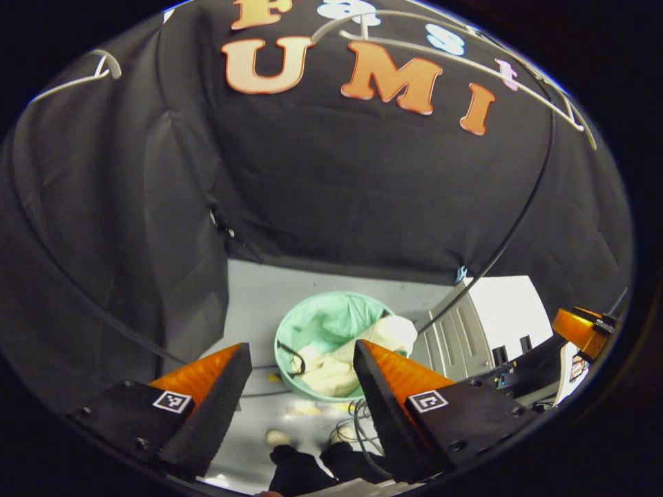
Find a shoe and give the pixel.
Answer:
(277, 437)

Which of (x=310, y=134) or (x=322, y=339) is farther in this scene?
(x=322, y=339)

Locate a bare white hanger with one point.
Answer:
(358, 32)

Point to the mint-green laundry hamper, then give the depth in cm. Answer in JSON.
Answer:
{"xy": [330, 318], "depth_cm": 77.4}

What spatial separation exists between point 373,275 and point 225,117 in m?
1.28

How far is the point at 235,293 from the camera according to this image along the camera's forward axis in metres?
1.19

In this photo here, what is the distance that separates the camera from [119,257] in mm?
490

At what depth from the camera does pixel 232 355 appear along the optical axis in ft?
0.37

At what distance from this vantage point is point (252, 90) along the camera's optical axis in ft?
1.86

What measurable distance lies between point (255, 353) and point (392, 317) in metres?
0.72

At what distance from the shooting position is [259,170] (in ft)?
2.84

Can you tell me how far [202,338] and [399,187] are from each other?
48.90 inches

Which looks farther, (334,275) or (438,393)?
(334,275)

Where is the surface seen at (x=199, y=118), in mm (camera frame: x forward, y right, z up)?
(648, -530, 633)

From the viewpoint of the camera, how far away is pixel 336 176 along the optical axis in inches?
34.82

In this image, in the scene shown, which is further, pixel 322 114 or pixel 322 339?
pixel 322 339

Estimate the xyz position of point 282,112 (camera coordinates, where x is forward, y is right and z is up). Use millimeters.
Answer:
(658, -161, 577)

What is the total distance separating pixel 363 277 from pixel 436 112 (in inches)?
45.10

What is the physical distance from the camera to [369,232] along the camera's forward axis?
1.13 meters

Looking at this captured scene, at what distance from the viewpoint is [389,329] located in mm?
626
